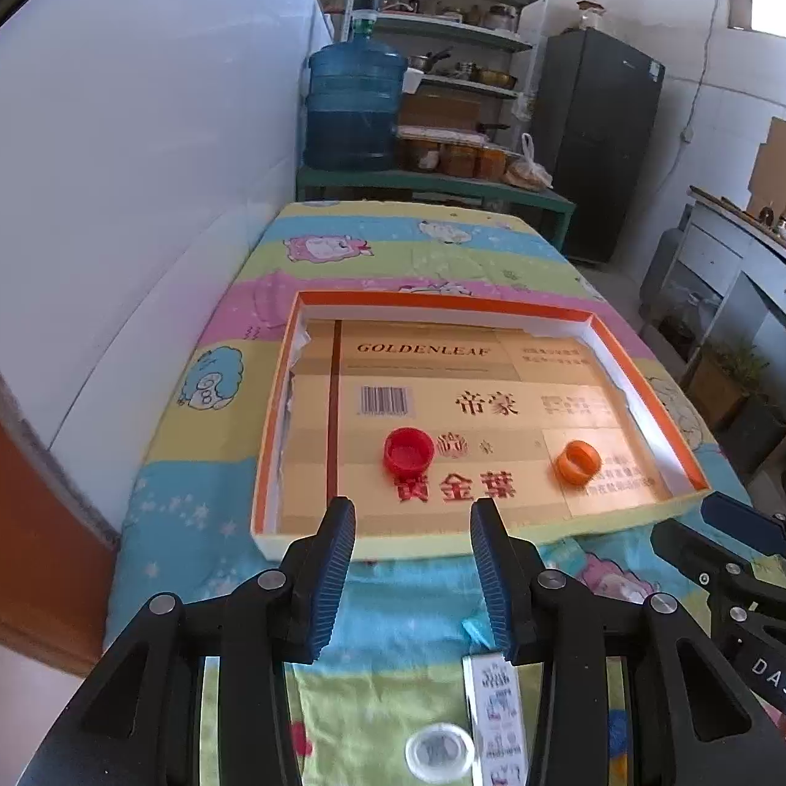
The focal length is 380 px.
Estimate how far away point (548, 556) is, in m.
0.195
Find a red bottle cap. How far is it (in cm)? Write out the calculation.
Pixel: (410, 450)
Endpoints: (383, 453), (434, 453)
Size in the image = 434 - 383 = 51 px
Actual size ≈ 3.2 cm
Depth = focal length · actual size / size in the image = 380 · 3.2 / 51 = 23.8 cm
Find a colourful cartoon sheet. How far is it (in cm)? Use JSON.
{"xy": [386, 676], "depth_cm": 14.9}
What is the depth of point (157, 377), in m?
0.237
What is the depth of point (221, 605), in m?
0.072
